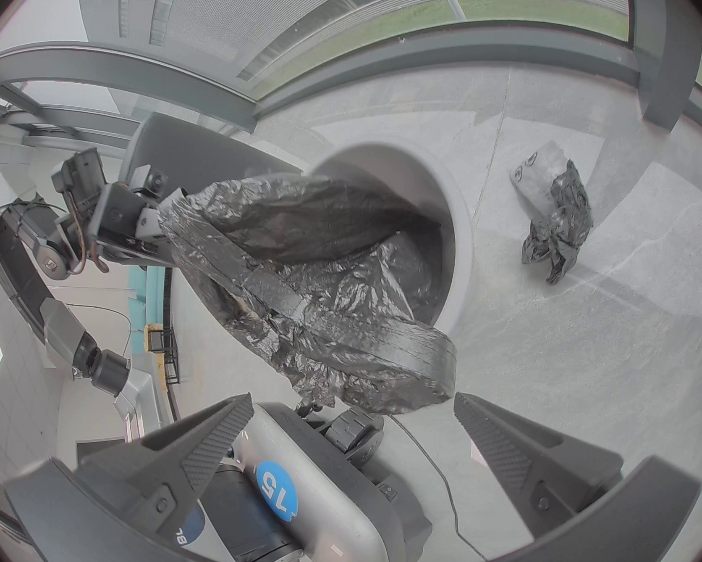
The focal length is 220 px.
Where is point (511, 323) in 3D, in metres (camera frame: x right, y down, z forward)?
(0.242, 0.062, 0.283)

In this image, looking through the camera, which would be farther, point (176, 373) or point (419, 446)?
point (176, 373)

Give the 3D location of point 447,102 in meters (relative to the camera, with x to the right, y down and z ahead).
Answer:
(0.195, -0.362, 0.350)

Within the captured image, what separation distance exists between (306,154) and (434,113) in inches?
16.30

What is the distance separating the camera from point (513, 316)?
281 mm

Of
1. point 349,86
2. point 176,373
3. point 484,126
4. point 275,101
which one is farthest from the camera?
point 176,373

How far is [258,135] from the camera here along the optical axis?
0.928 metres

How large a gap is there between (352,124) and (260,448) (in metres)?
0.736

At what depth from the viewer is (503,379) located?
0.279 m

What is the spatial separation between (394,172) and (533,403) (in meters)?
0.373

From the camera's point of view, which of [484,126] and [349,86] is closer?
[484,126]

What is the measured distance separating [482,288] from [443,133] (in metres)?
0.301

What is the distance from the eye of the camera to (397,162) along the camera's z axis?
0.176 meters

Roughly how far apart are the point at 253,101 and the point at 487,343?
1.388 metres

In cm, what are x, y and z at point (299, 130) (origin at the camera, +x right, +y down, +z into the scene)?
(-17.8, -53.2, 67.5)

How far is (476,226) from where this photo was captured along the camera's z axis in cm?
32.5

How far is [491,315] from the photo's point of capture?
30.3cm

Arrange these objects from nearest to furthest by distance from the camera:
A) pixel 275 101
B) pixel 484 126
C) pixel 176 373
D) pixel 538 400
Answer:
pixel 538 400 → pixel 484 126 → pixel 275 101 → pixel 176 373

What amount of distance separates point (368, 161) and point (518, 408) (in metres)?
0.399

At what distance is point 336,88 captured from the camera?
22.52 inches

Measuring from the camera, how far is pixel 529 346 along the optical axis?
26.1cm

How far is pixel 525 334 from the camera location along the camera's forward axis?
0.874ft

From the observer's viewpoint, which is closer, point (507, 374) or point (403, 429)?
point (507, 374)
